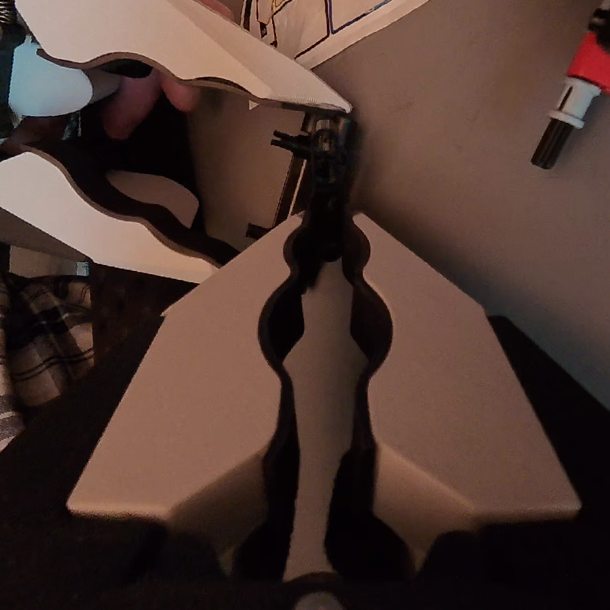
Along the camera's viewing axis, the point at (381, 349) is 10.2 centimetres out.
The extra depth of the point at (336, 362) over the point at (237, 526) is 8.8 centimetres.
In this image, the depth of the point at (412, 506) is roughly 7.1 centimetres.
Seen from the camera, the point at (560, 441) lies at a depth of 7.2 centimetres.
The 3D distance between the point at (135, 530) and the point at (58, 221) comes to 14.0 centimetres.
